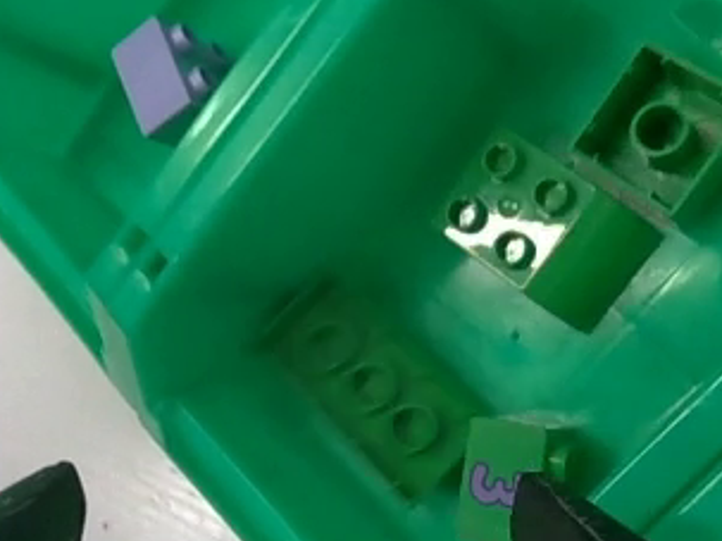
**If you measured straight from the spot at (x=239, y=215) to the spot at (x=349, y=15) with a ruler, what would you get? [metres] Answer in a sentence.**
In the real scene, the spot at (x=239, y=215) and the spot at (x=349, y=15) are separated by 0.049 metres, point to point.

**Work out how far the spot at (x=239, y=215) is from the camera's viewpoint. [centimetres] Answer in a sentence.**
Measured from the camera, the spot at (x=239, y=215) is 21.5 centimetres away.

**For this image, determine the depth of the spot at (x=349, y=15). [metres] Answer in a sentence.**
The range from the camera to the spot at (x=349, y=15) is 0.200 metres.

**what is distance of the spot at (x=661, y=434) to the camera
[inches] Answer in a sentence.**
The spot at (x=661, y=434) lies at roughly 6.5 inches from the camera.

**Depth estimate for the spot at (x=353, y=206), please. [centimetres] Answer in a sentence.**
Seen from the camera, the spot at (x=353, y=206) lies at a depth of 24.6 centimetres.

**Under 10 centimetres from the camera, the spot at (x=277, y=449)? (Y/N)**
N.

